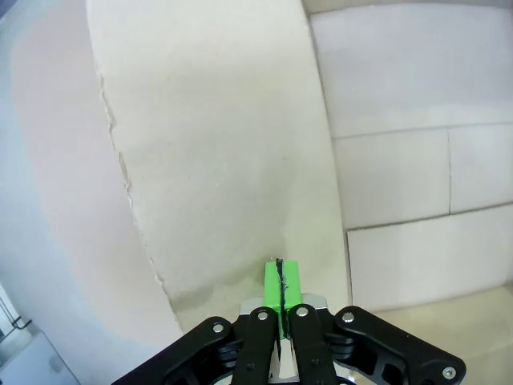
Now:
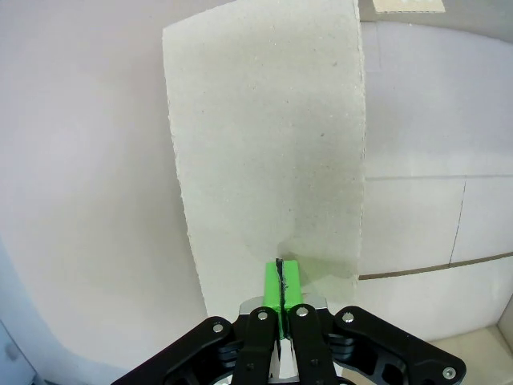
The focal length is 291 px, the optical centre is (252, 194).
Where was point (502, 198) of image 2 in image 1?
[489, 146]
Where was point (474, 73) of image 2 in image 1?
[437, 36]
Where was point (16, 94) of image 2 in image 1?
[65, 101]
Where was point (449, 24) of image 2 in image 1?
[408, 0]
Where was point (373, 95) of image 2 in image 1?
[350, 67]
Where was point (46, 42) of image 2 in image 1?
[89, 56]
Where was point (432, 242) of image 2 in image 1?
[427, 191]
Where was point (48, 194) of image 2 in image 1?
[97, 181]
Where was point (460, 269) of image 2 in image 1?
[461, 217]
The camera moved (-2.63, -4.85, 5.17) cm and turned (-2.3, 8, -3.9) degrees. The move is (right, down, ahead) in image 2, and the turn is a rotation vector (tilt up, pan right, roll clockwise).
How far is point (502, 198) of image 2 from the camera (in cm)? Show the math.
Same point in image 1: (489, 146)
Lens distortion: too large to triangulate
Estimated depth ≈ 21.0 cm
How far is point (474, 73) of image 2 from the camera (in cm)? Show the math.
Same point in image 1: (437, 36)
Lens distortion: too large to triangulate
Estimated depth ≈ 17.7 cm
